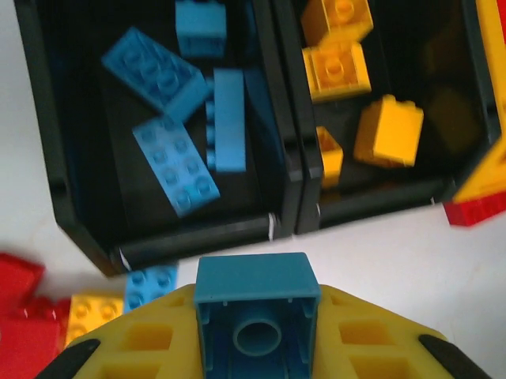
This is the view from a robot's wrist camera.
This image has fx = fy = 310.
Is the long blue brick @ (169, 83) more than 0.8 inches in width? Yes
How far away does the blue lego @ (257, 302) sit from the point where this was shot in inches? 3.1 inches
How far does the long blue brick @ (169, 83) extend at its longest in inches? 2.6 inches
